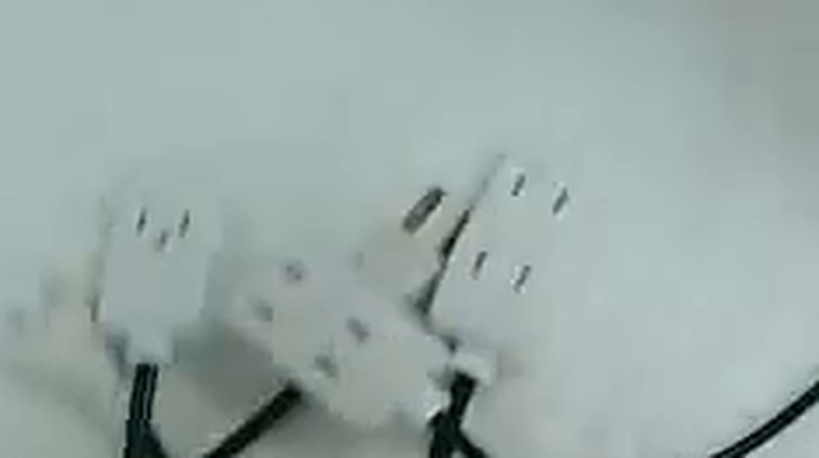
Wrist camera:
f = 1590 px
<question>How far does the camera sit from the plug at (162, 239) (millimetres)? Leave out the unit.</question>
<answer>436</answer>
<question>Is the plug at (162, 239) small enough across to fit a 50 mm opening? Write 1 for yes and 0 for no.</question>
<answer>1</answer>
